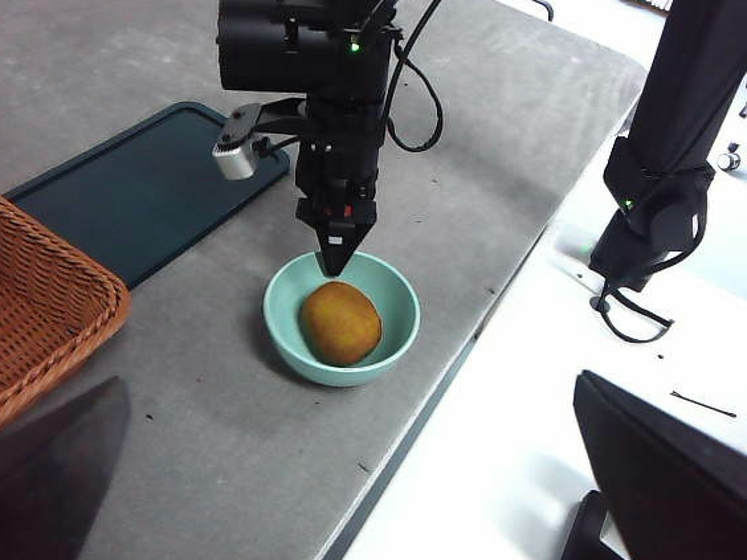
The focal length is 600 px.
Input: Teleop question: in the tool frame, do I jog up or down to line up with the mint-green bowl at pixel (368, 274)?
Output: Down.
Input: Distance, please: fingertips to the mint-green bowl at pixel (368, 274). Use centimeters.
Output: About 38.6 cm.
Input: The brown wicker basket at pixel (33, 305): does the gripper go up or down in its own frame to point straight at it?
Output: Down.
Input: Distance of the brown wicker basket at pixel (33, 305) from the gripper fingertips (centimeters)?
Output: About 42.8 cm.
